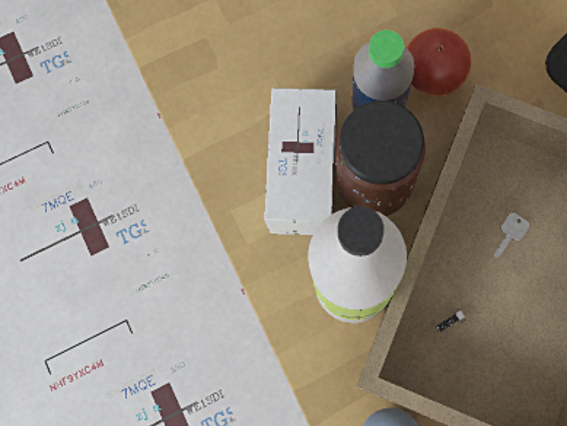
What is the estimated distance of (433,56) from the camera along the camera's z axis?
820mm

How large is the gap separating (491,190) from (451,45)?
5.91 inches

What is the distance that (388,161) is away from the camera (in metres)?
0.71

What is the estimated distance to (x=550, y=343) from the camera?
2.684 feet

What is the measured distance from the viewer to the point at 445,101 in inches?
34.44

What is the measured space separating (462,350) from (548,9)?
1.215ft

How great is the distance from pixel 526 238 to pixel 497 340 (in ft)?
0.34

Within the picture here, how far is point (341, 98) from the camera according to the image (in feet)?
2.90

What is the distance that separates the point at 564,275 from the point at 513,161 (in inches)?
4.85

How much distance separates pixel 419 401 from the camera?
29.38 inches

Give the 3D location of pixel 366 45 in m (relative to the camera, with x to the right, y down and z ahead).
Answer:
(0.075, -0.150, 0.764)

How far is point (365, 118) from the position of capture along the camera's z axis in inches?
28.46

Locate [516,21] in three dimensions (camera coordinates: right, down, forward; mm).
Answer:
(247, -203, 887)

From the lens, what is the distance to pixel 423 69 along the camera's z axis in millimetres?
825

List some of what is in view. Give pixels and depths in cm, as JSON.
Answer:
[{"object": "bottle", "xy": [356, 263], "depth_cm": 59.4}, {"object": "key", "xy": [512, 231], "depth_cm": 83.8}, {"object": "jar", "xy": [379, 156], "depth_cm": 71.6}]
